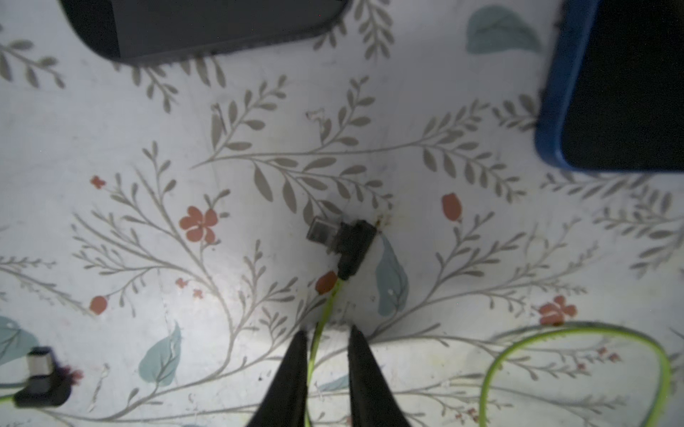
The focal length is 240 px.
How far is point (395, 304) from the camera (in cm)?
9.2
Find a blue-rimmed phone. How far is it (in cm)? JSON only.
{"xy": [610, 85], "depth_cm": 6.6}
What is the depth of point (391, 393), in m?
0.07
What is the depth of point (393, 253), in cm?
8.6
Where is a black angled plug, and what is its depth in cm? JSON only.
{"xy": [345, 240], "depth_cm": 8.2}
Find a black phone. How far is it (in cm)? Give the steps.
Position in the image: (203, 26)
Edges: (75, 31), (321, 31)
Apparent size = 321 - 75 = 246 px
True size ≈ 6.3 cm
Depth = focal length * true size / apparent size = 240 * 6.3 / 246 = 6.1 cm
